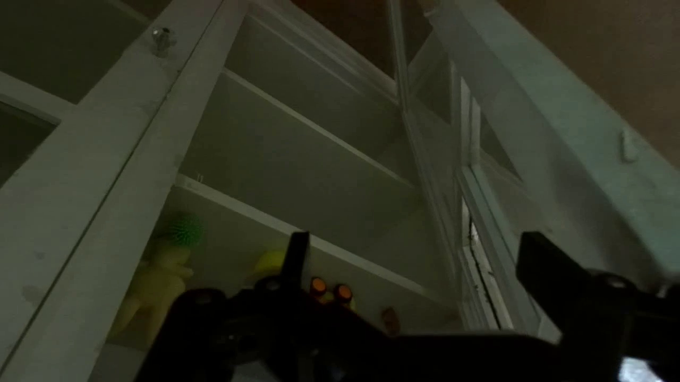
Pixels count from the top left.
> Which has more distance from the camera: the spot at pixel (143, 145) or the spot at pixel (243, 171)? Return JSON.
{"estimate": "spot at pixel (243, 171)"}
> Give the depth of the spot at pixel (322, 16) relative to the camera. Answer in mm. Return JSON.
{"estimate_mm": 923}
> Is it the spot at pixel (251, 257) or the spot at pixel (355, 219) that's farther from the camera? Return JSON.
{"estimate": "spot at pixel (355, 219)"}
> How far off is the spot at pixel (280, 32) from whoever took this picture in mm? Return JSON.
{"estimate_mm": 884}
> In this picture, how far from the camera is the spot at pixel (249, 132) in mm? Return JSON.
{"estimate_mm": 740}
> Any idea how far the spot at pixel (280, 32) is from the spot at pixel (322, 16) in mm? Return JSON.
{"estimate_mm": 114}
